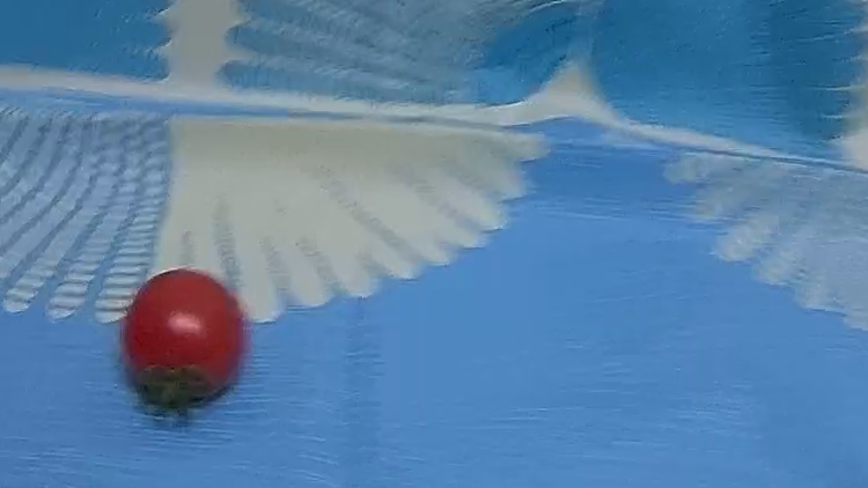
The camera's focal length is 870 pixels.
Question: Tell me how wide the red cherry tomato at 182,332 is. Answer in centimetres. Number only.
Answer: 2.9

